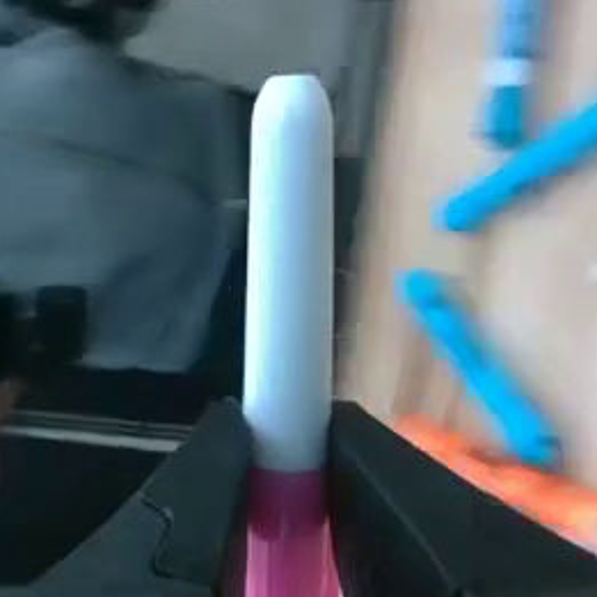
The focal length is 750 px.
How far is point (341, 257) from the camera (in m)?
0.469
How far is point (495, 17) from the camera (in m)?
0.382
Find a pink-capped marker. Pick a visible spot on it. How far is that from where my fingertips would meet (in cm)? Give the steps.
Where the fingertips would meet: pixel (284, 427), depth ≈ 10.9 cm
Pink-capped marker: pixel (289, 234), depth ≈ 9.6 cm
Ahead = object depth - fingertip depth = 9.6 - 10.9 = -1.3 cm
Right of the fingertips ≈ -0.1 cm
Down from the fingertips ≈ -2.7 cm
Distance = sqrt(ahead^2 + right^2 + down^2) = sqrt((-1.3)^2 + (-0.1)^2 + (-2.7)^2) = 3.0 cm
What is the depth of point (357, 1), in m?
0.510
